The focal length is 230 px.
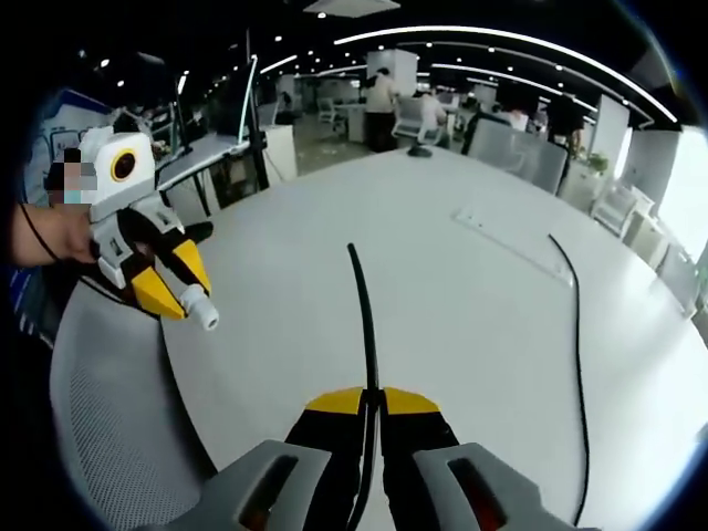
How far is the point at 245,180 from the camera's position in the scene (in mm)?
2208

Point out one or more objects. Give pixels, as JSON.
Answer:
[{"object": "cable", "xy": [364, 298]}]

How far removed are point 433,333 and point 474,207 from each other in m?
0.396

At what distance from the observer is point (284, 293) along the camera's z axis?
1.055 ft

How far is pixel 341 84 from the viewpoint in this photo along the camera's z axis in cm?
396.5

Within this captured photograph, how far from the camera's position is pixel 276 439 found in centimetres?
17.9

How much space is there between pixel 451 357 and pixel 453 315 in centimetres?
6.4

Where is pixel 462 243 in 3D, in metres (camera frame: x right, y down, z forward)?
(0.185, -0.058, 0.413)

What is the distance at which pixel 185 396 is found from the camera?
194 millimetres

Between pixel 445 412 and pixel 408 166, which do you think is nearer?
pixel 445 412

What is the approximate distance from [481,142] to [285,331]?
1091 mm

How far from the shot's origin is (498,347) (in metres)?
0.256

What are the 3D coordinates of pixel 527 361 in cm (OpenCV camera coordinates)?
(21.2, 11.3, 23.7)

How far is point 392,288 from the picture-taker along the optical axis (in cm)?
33.1

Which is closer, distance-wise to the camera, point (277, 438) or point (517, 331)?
point (277, 438)

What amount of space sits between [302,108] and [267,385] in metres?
5.586

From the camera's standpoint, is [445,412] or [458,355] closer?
[445,412]

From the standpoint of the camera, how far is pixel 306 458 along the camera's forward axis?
0.048 metres
